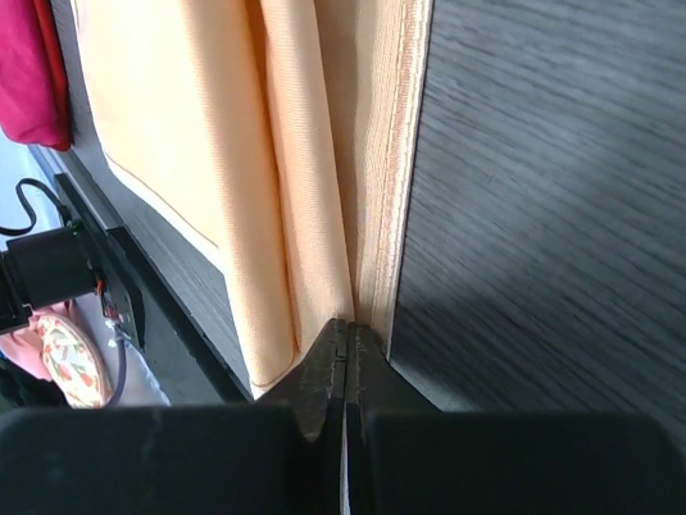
Comparing the spot at (534, 368) and the spot at (241, 427), the smaller distance from the camera belongs to the spot at (241, 427).
When the spot at (323, 263) and the spot at (255, 413) are compared by camera distance, the farther is the spot at (323, 263).
The distance of the spot at (655, 110) from the spot at (436, 162) is about 0.045 meters.
